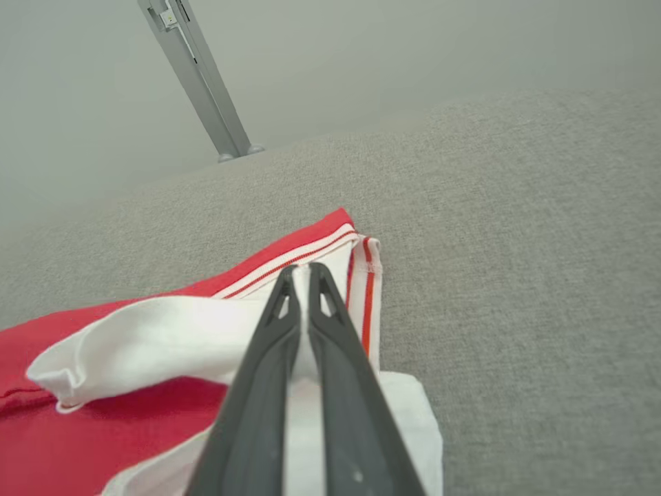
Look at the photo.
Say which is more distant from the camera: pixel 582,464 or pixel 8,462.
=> pixel 8,462
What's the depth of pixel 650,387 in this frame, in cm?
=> 12.9 centimeters
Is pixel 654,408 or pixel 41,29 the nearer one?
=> pixel 654,408
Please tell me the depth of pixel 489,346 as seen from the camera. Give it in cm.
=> 15.0 centimeters
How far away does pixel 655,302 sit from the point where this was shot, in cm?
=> 14.9 centimeters
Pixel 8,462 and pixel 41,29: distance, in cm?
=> 66.8 centimeters
